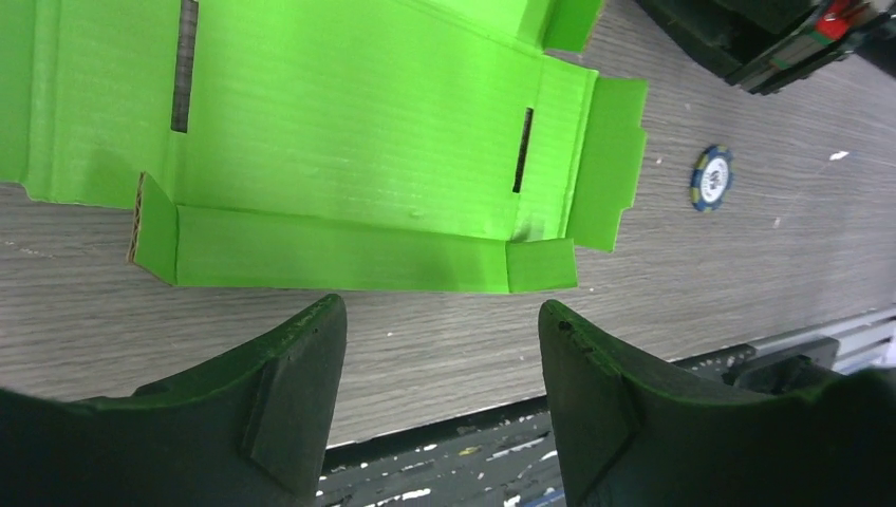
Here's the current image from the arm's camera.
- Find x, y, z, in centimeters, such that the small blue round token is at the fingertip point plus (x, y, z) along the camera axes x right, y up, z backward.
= (15.9, 6.9, -11.6)
